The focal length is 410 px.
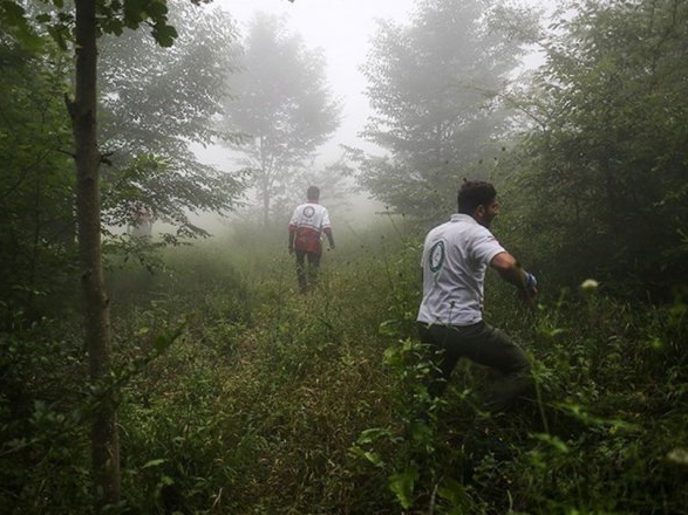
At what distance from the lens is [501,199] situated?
5478 mm

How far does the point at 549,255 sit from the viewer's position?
4995mm

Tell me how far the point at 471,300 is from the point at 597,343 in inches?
56.4

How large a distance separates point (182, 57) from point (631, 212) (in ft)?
26.8

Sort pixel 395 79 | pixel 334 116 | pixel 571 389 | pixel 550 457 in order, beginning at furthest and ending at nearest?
pixel 334 116
pixel 395 79
pixel 571 389
pixel 550 457

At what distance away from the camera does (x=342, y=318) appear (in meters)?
4.77

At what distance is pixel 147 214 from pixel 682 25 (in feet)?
23.9

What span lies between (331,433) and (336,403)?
0.30 m

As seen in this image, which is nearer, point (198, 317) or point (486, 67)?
point (198, 317)

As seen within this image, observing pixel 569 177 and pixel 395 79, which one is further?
pixel 395 79

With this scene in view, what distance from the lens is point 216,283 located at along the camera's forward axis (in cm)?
721

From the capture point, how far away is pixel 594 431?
2.56 m

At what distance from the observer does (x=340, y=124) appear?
714 inches

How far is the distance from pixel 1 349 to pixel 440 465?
9.09ft

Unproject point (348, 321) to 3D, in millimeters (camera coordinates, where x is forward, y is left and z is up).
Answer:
(4682, -41, -728)

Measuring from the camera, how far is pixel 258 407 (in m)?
3.60

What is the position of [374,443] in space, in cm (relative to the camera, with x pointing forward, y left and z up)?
(301, -21, -136)

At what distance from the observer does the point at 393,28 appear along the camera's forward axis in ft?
40.7

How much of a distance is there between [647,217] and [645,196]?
23 cm

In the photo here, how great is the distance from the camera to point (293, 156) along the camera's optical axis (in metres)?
17.5

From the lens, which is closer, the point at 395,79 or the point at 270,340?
the point at 270,340

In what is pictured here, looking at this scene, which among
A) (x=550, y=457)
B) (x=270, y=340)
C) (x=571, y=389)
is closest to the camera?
(x=550, y=457)

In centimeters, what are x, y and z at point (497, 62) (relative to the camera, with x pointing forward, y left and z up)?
(1249, -451, 578)
